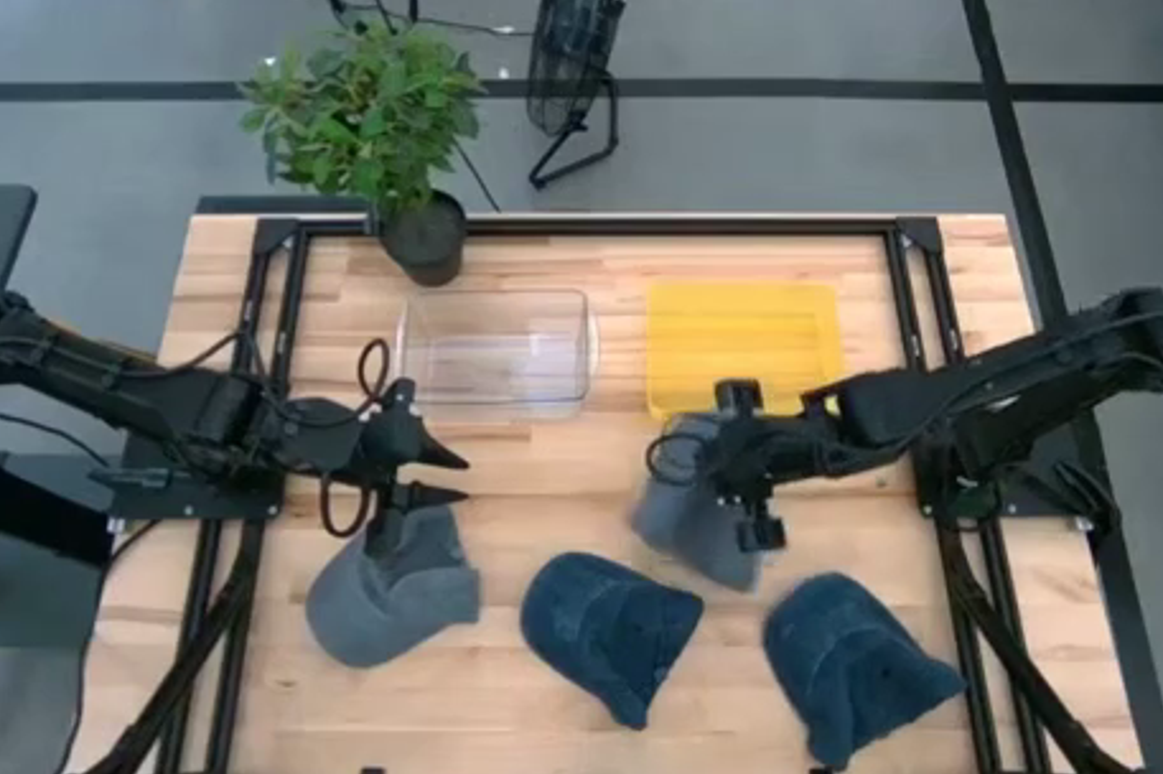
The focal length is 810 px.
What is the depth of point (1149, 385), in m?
0.673
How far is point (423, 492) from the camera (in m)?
0.811
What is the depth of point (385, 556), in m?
0.779
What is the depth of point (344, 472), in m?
0.780
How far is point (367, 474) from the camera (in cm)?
77.6
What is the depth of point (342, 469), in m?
0.776
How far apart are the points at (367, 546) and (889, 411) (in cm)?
49.2
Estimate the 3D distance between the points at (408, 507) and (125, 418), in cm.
32.2
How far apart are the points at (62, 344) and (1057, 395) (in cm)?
93.2
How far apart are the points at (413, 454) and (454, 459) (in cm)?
10.2
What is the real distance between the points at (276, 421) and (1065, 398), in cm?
73.6
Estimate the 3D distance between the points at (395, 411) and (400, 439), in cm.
3.1
